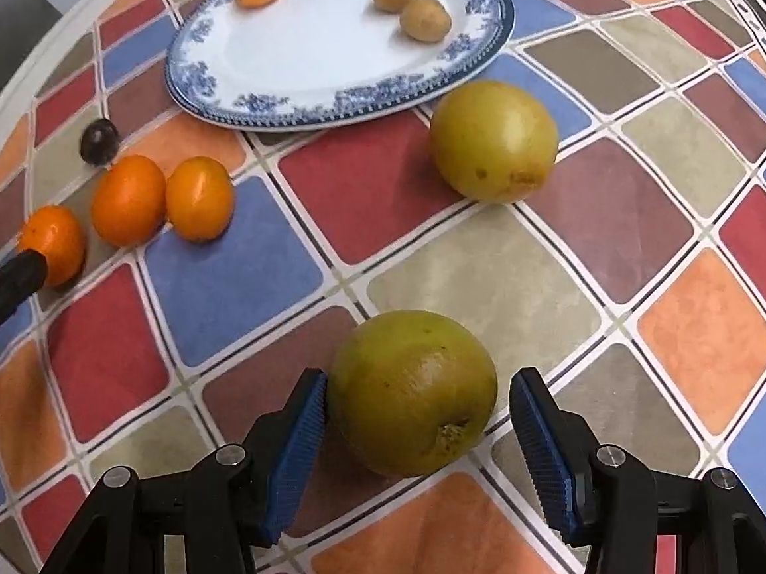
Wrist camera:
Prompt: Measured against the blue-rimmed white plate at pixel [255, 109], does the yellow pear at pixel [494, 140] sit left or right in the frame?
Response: right

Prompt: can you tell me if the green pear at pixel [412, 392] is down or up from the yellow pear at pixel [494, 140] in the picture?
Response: down

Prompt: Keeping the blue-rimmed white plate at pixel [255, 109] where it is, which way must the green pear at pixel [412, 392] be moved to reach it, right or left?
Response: left

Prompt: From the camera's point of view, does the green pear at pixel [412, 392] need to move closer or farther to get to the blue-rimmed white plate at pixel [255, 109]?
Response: farther

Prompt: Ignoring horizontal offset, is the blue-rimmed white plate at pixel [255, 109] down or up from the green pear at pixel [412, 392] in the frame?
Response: up

